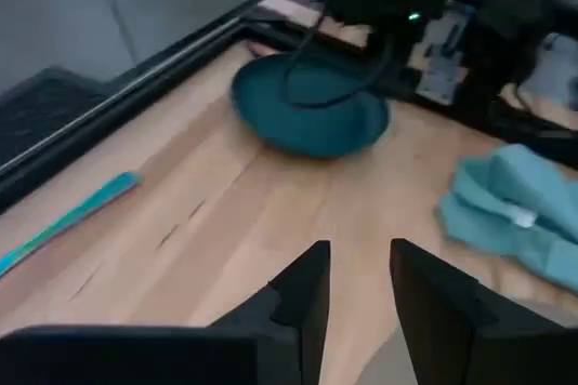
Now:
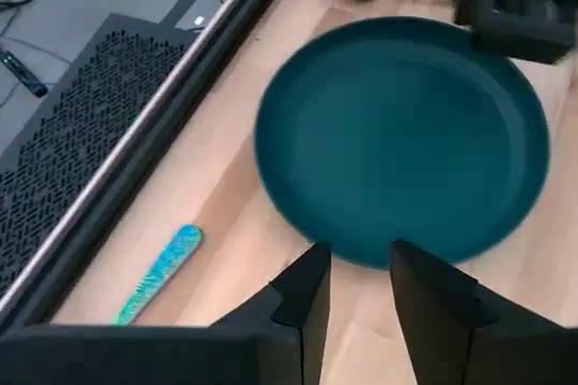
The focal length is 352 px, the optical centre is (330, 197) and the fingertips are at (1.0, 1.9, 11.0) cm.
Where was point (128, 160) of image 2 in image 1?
[79, 130]
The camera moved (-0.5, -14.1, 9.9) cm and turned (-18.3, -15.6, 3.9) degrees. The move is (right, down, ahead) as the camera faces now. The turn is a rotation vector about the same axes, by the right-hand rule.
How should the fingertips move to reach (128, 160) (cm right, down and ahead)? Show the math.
Same point in image 1: (79, 130)
Lens distortion: small
Corrected for the turn = (79, 130) rotated by (18.3, 15.6, -3.9) degrees = (179, 35)
Shift in y = 35 - 160 = -125 px
Pixels from centre = 35 - 197 = -162 px
Depth = (focal length × move down - pixels from centre × move ahead) / shift = (352 × (-14.1) - (-162) × 9.9) / (-125) = (-4963.2 - (-1603.8)) / (-125) = -3359.4 / (-125) = 26.9 cm
Right of the camera ≈ -15.6 cm
Down from the camera ≈ -2.8 cm
From the fingertips = (right, down, depth) - fingertips = (-15.6, -2.8, 26.9) - (1.0, 1.9, 11.0) = (-16.6, -4.7, 15.9) cm
Would closing now pinch that exact spot? no
